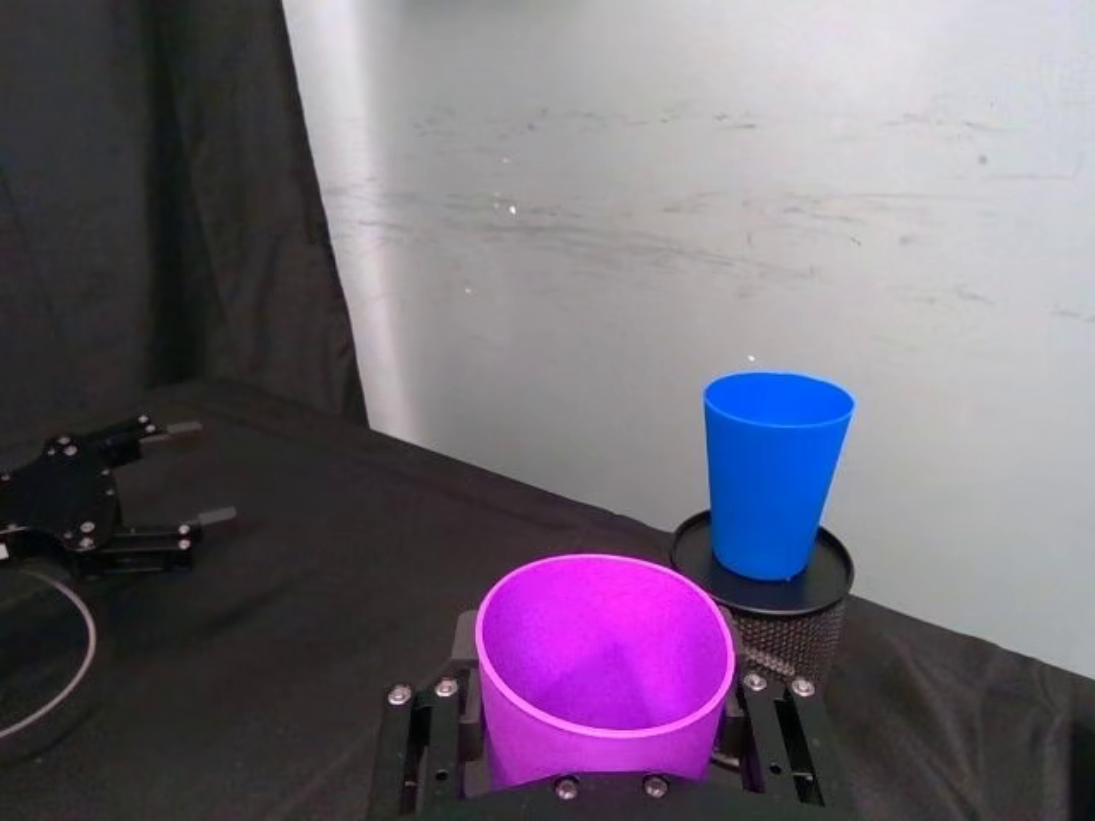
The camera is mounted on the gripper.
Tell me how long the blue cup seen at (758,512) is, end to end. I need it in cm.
9.5 centimetres
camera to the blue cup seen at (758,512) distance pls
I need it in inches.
11.4 inches
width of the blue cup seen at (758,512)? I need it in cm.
5.2 centimetres
